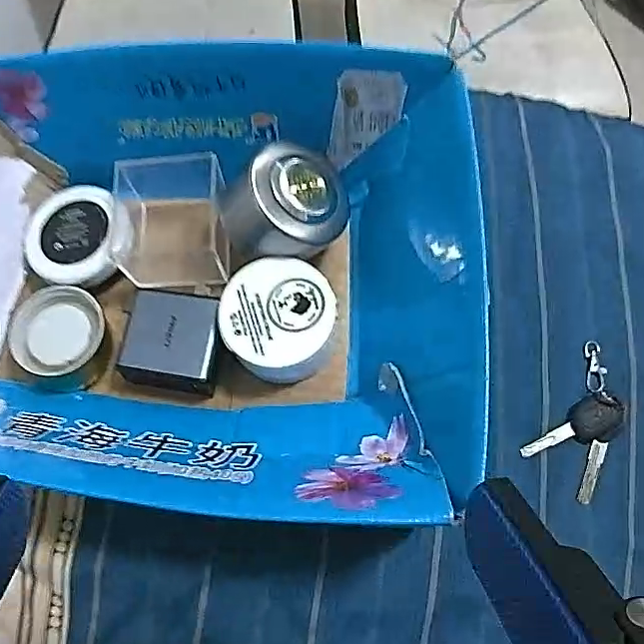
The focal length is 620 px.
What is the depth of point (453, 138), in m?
0.306
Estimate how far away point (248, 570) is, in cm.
34.3
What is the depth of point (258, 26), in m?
0.869
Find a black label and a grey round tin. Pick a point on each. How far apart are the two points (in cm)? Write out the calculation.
Black label: at (79, 226), depth ≈ 39.6 cm
Grey round tin: at (285, 203), depth ≈ 34.2 cm
Offset in the image plane ≈ 13.2 cm
Depth offset = 39.6 − 34.2 = 5.4 cm
Straight-line distance = √(offset in the image plane² + depth offset²) = √(13.2² + 5.4²) = 14.3 cm
